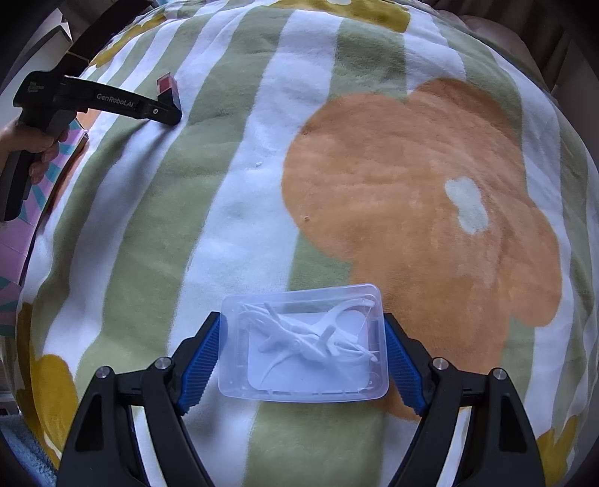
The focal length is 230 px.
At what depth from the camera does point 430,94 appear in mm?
154

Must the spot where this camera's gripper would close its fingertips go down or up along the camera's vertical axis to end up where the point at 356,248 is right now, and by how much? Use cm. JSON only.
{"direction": "up", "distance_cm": 4.0}

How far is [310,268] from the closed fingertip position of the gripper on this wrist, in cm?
2.9

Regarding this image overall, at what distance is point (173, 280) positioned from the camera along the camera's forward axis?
0.134 metres

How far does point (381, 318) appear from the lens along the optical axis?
10.9 centimetres

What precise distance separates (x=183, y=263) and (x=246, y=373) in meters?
0.080

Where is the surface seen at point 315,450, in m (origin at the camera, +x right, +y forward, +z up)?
(0.009, 0.093, -0.110)

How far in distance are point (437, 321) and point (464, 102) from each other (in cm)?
21.3

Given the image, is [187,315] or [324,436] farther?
[187,315]

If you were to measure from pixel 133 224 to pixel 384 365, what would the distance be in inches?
7.97

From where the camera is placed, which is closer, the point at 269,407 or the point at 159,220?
the point at 269,407

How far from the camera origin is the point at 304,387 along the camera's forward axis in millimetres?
101

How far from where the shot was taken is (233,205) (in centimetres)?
14.7

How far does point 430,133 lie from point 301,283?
0.162m

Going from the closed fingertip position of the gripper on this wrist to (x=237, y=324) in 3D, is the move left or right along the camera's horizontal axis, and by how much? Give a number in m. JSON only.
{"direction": "left", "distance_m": 0.035}

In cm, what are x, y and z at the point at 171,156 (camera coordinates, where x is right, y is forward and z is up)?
(-11.4, 16.6, 8.8)

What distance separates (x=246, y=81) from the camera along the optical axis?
17.8 centimetres

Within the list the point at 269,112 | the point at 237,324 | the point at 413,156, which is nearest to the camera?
the point at 237,324

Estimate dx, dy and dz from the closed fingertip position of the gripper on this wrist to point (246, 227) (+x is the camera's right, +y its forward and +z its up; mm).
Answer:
(-36, 13, 54)

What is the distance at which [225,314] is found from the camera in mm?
119

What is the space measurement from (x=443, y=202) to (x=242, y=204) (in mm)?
140

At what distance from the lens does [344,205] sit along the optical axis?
141 mm

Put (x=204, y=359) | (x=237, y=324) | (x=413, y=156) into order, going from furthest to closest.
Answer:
1. (x=413, y=156)
2. (x=237, y=324)
3. (x=204, y=359)

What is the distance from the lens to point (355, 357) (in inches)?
4.02

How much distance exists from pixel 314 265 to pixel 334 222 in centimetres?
3.0

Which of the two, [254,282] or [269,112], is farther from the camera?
[269,112]

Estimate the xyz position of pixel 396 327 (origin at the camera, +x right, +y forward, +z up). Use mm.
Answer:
(46, 99, -35)
